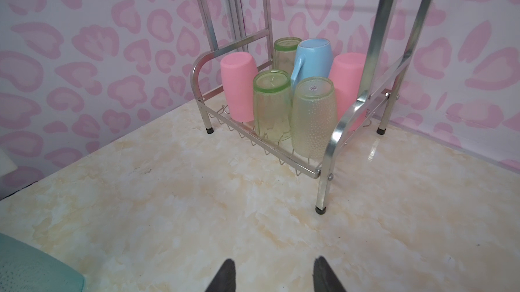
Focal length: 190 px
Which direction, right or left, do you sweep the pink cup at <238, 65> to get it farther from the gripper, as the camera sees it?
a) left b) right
a
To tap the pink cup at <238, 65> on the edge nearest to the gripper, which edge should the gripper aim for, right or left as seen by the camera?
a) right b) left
a
